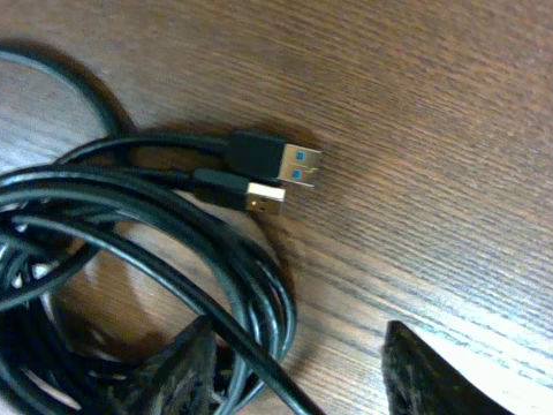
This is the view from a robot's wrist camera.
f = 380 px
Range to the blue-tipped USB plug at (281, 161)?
about 0.126 m
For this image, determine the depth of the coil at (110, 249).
about 0.118 m
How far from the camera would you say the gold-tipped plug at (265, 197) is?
about 0.130 m
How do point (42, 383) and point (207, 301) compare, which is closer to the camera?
point (207, 301)
